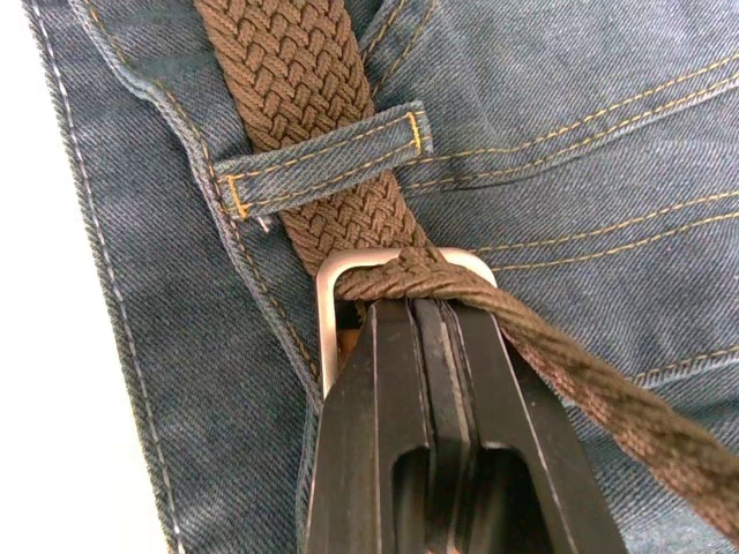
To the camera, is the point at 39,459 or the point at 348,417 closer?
the point at 348,417

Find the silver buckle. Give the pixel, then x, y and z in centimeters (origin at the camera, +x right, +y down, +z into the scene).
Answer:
(329,289), at (-0.7, 0.3, 9.2)

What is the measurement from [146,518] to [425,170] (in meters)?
0.100

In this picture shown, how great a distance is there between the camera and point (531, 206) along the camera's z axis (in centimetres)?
11.8

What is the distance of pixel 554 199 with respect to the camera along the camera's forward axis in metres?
0.119

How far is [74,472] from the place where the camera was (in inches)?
3.85

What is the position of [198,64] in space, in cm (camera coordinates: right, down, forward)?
(-3.9, -5.0, 10.7)

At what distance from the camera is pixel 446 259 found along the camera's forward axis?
9.7 cm

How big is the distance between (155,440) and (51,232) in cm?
5.5

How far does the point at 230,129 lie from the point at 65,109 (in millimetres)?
44

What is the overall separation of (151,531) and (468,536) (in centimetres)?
6.9

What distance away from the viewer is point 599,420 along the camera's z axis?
68mm

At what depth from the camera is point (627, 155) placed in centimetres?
12.7

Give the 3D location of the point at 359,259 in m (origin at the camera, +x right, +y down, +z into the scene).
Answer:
(-0.001, -0.003, 0.094)

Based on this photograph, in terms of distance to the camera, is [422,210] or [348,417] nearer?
[348,417]

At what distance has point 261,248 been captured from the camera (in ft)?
0.340

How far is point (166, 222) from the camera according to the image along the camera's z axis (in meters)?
0.107

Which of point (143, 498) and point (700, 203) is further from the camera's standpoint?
point (700, 203)

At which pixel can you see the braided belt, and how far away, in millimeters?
[300, 69], 103 millimeters
